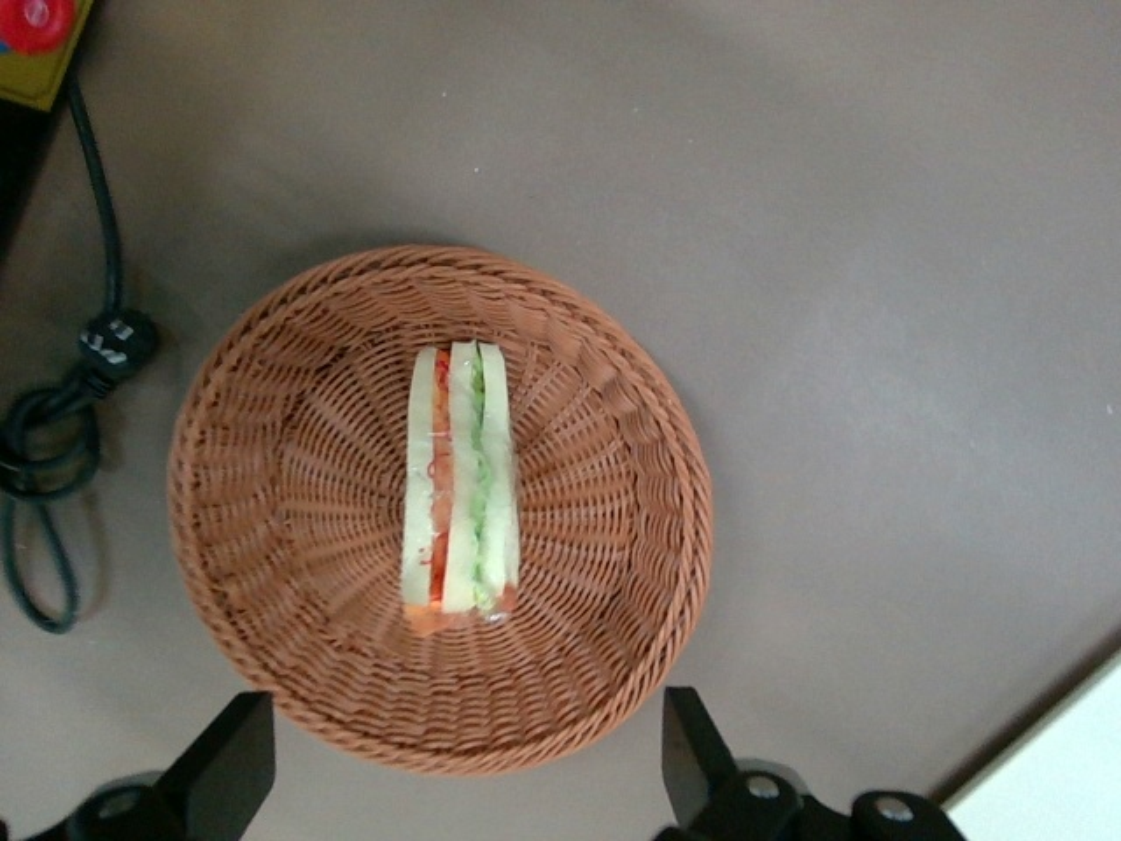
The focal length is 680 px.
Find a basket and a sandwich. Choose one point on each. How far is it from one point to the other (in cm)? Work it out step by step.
Basket: pixel (263, 526), depth ≈ 40.4 cm
Sandwich: pixel (461, 487), depth ≈ 30.9 cm
Difference across the image ≈ 13.7 cm
Depth difference = 40.4 - 30.9 = 9.5 cm
Total distance = √(difference across the image² + depth difference²) = √(13.7² + 9.5²) = 16.7 cm
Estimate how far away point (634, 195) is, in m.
0.368
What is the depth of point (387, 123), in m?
0.371
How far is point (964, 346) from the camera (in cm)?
36.9
